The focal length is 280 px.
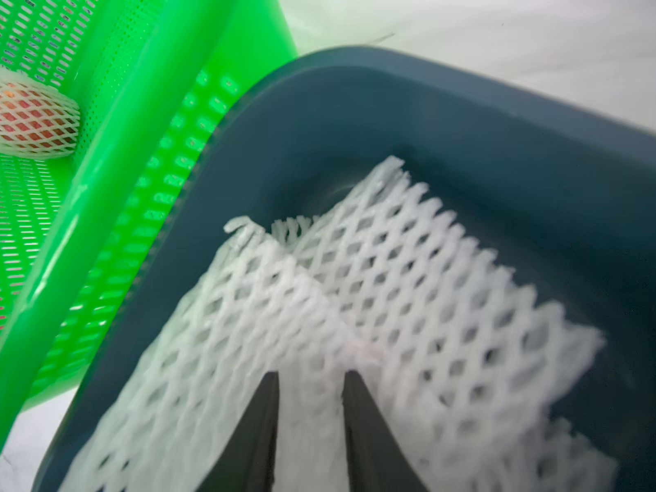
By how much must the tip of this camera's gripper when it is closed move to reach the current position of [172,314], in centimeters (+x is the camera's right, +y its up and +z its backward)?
(-6.6, 1.9, -2.5)

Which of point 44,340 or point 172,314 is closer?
point 44,340

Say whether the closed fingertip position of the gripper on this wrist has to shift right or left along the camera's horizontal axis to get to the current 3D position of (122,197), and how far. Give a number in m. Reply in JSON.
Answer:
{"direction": "left", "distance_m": 0.062}

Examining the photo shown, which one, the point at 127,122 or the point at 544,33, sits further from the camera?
the point at 544,33

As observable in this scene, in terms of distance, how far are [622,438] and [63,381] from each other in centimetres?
21.8

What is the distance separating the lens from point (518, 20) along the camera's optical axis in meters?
0.115

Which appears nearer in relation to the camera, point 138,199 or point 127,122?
point 127,122

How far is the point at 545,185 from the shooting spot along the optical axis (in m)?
0.071

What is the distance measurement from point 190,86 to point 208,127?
0.74 inches

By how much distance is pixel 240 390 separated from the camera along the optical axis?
0.114 m

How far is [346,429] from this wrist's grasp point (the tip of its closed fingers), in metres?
0.019

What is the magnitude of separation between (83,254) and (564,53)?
18.6cm

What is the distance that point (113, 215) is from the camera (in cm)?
8.7

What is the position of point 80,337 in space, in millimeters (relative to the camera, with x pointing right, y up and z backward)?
(-107, -37, -114)

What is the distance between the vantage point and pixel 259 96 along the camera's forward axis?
0.090 metres

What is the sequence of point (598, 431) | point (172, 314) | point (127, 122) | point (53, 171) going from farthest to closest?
point (53, 171) > point (172, 314) > point (598, 431) > point (127, 122)

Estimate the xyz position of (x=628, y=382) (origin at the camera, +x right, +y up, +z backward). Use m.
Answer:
(0.093, -0.039, -0.093)

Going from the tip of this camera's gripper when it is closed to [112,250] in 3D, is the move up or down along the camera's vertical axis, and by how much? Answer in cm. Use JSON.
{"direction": "up", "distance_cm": 4.6}

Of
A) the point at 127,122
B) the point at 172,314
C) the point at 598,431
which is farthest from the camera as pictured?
the point at 172,314

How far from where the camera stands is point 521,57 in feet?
0.371

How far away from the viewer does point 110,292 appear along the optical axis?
11.0 cm

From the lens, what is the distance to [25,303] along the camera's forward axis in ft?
0.271

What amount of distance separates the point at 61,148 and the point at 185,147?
28.4cm

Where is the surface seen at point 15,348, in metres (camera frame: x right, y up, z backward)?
(-0.105, -0.032, -0.087)

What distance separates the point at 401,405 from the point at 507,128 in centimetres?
8.4

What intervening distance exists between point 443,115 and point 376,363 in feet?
0.265

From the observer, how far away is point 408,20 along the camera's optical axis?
0.134 meters
